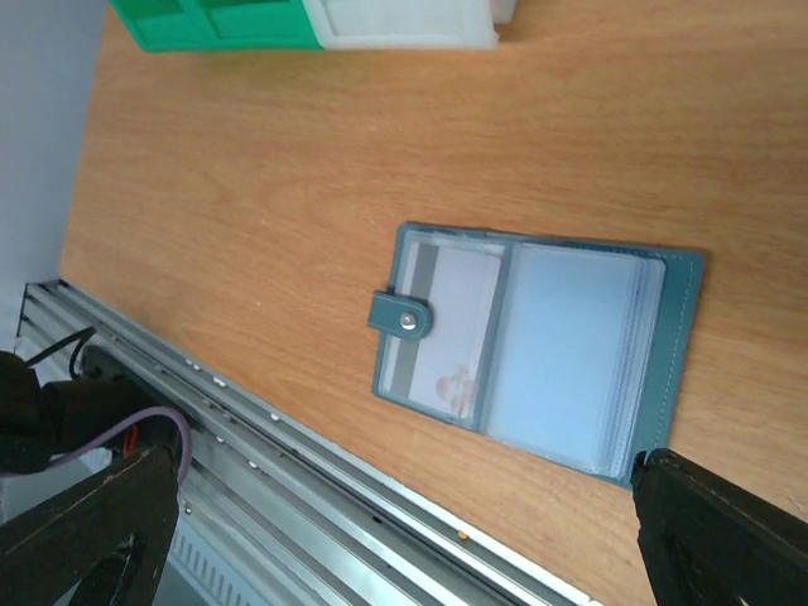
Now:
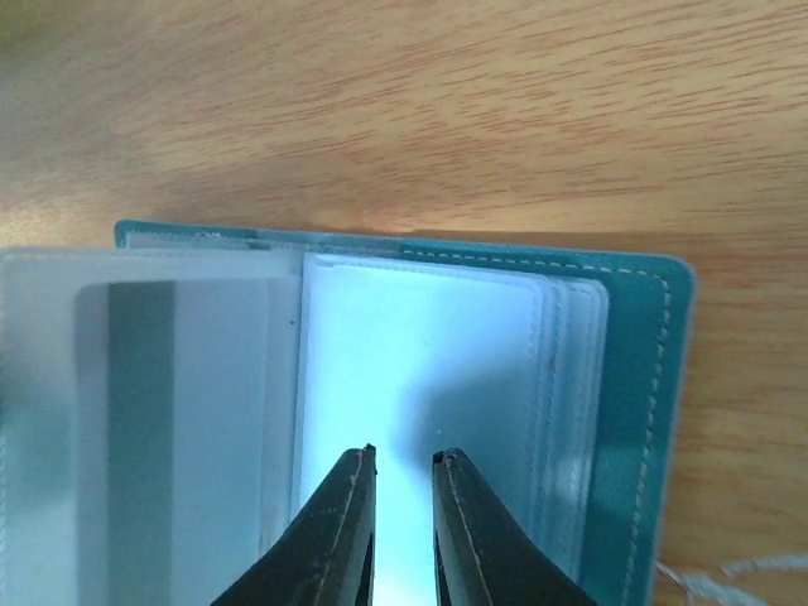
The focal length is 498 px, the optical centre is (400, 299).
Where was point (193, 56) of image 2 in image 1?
[559, 153]
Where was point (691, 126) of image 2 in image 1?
out of view
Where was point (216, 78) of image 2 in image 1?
[573, 172]
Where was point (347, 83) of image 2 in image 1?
[671, 208]
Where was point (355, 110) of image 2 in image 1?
[672, 224]
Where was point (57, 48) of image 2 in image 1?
[442, 108]
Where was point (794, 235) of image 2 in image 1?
out of view
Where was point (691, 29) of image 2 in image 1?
out of view
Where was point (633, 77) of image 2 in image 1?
out of view
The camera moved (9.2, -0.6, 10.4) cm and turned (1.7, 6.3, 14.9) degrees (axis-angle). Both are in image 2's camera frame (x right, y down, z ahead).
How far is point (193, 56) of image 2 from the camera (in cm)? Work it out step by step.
Same point in image 1: (559, 153)
Lens distortion: small
Corrected for the turn = (559, 153) rotated by (-1.7, -6.3, -14.9) degrees = (461, 144)
Shift in x = 461 - 193 = 268 px
Pixels from centre = 461 - 400 = 61 px
Depth = (focal length * move right - pixels from centre * move ahead) / shift = (498 * 9.2 - 61 * 10.4) / 268 = (4581.6 - 634.4) / 268 = 3947.2 / 268 = 14.7 cm
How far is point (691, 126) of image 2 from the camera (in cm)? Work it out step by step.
Same point in image 1: out of view, so can't triangulate
Depth by eye: about 8.5 cm
